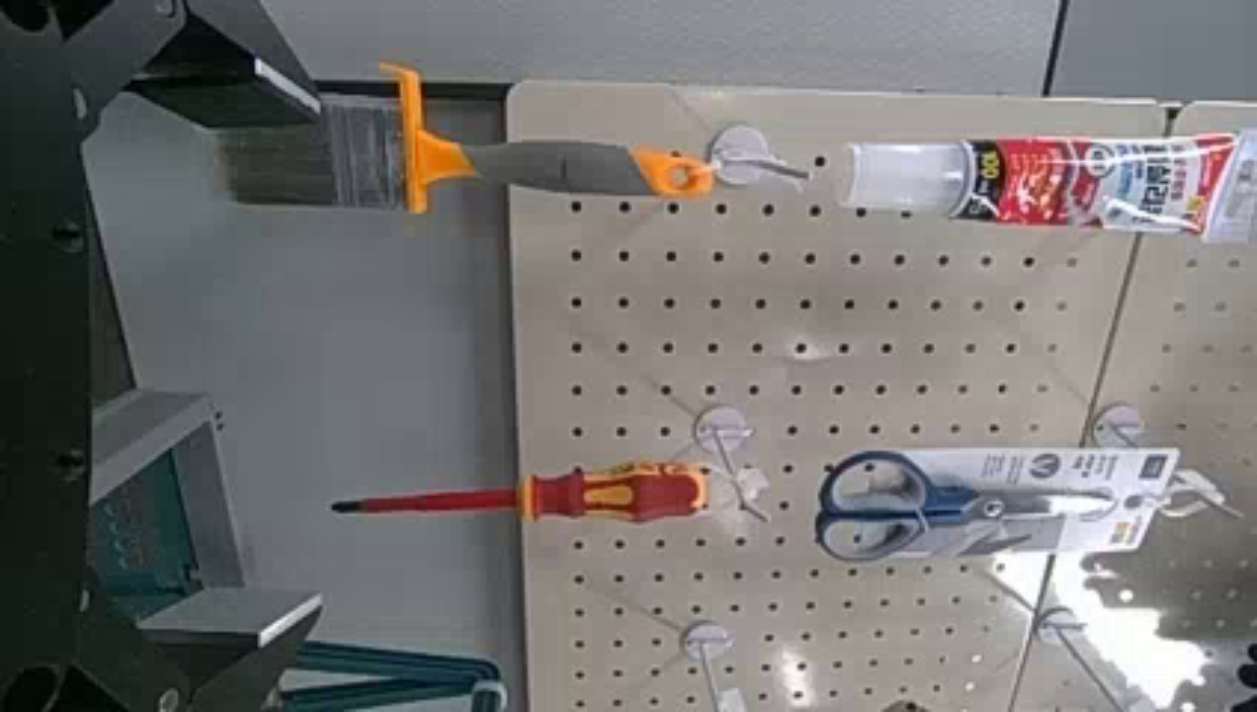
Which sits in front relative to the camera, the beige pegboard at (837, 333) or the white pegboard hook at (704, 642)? The beige pegboard
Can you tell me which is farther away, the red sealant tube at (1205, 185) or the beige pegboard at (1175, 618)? The beige pegboard
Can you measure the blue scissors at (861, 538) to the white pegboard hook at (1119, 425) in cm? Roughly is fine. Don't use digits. Twenty centimetres
